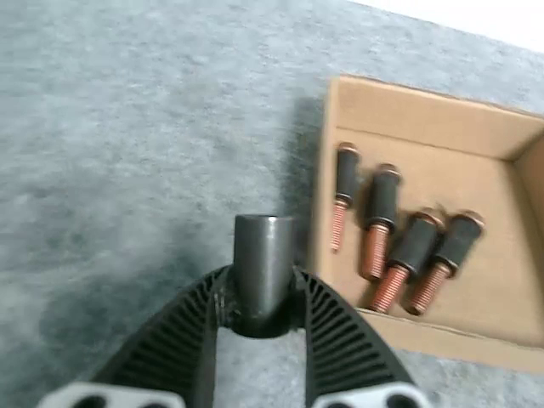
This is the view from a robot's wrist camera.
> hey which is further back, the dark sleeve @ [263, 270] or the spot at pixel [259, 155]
The spot at pixel [259, 155]
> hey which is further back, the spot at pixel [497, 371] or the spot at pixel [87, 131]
The spot at pixel [87, 131]
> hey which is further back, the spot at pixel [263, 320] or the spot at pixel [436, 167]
The spot at pixel [436, 167]
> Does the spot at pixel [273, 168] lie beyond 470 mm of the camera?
No
